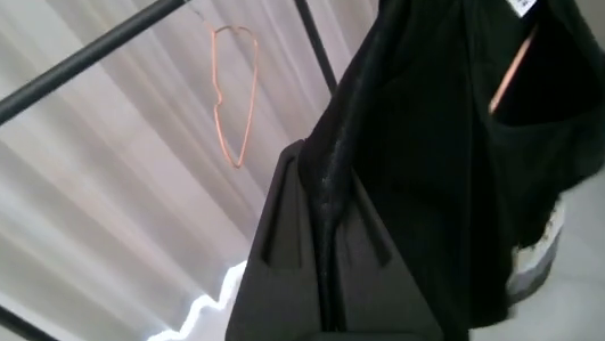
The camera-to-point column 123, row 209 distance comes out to 4.2ft.
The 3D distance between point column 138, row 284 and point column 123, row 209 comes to 1.2ft.
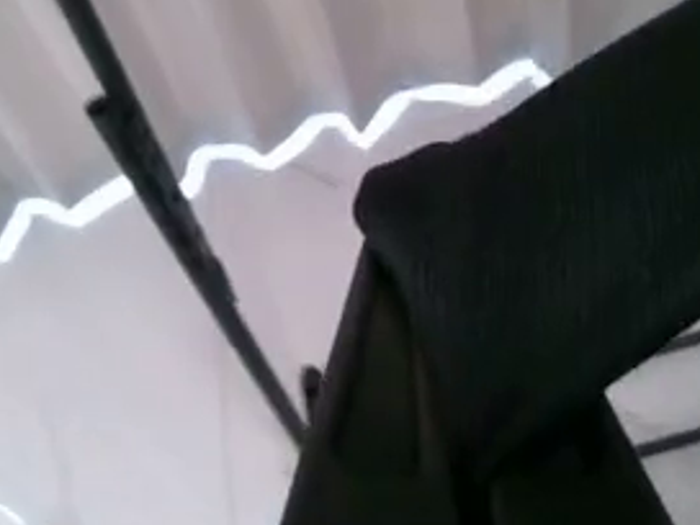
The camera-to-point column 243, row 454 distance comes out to 4.1ft.
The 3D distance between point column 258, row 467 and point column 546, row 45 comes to 3.0ft.
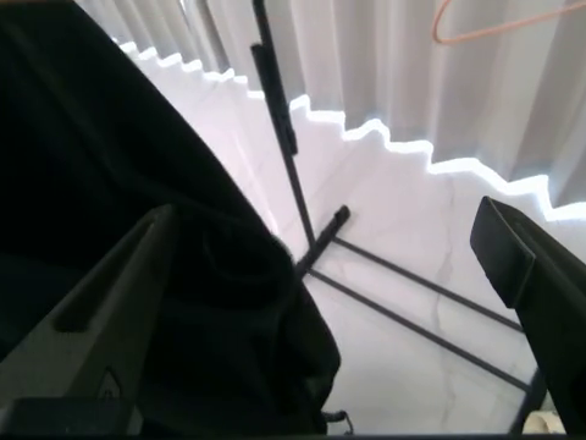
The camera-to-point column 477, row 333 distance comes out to 3.5ft.
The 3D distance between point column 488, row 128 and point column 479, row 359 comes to 2.4ft.
